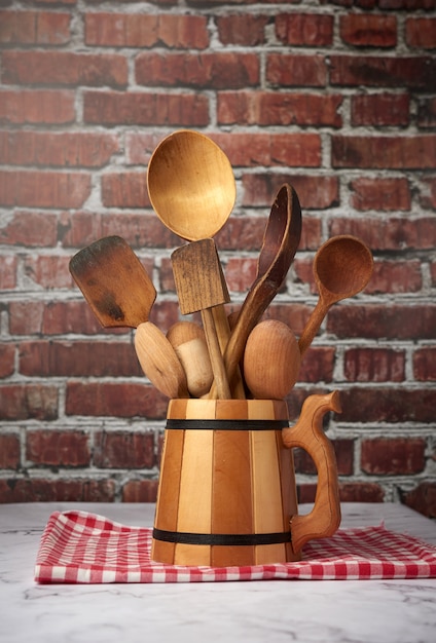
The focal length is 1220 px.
Quick question, how long is the red brick at 145,109 in meters?

0.19 meters

Compared to 0.04 meters, is the wooden paddle at 128,306 wider?

yes

For this image, determine the depth of the wooden mug. [meters]

1.18 meters

open gripper how much for the kitchen utensil at 194,199 in meters?

0.09 meters

For a 0.3 meters opening, is the wooden mug narrow enough?

yes

